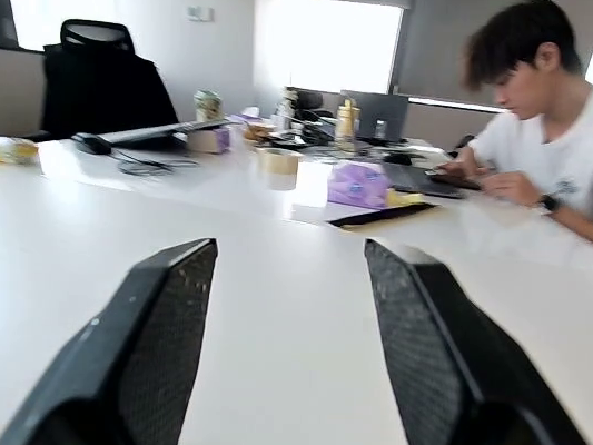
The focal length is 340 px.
(1) Along the camera's depth axis, how much farther is the point at <487, 140> than the point at <513, 26>, in meters?
Solution: about 0.213 m
(2) How big is the depth gap between the point at <516, 185> and the point at <132, 313>, in meters?
Solution: about 0.667 m
(3) Under 1 m from the camera, the point at <565, 62>? Return a boolean.
Solution: true
(4) how much farther is the point at <125, 171> compared to the point at <394, 246>
Give it in meters.
Solution: about 0.587 m
(5) Tell me the distance between the point at <132, 313> and the point at <513, 26>. Give it in meters.
Solution: about 0.892 m
